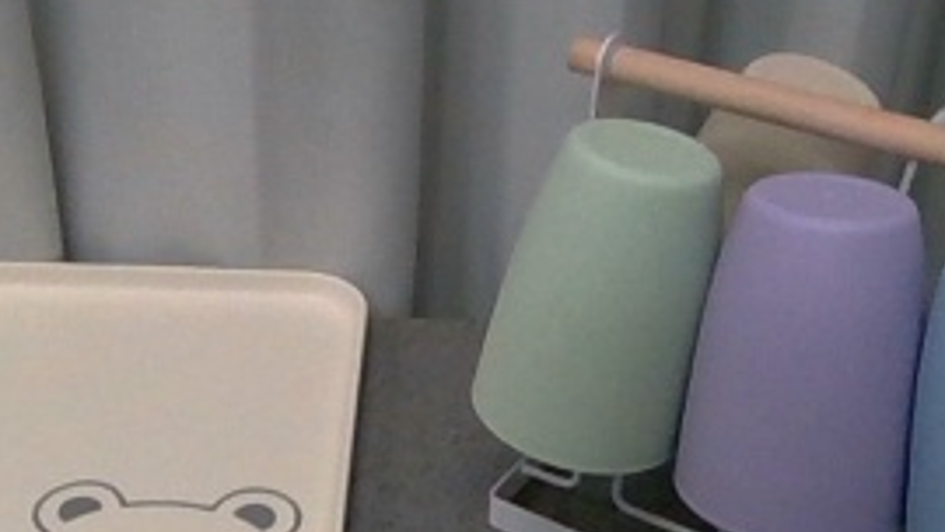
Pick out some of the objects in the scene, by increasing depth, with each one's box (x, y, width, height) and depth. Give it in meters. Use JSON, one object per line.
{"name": "green cup", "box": [472, 119, 249, 357], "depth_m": 0.459}
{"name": "beige cup", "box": [696, 52, 182, 172], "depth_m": 0.504}

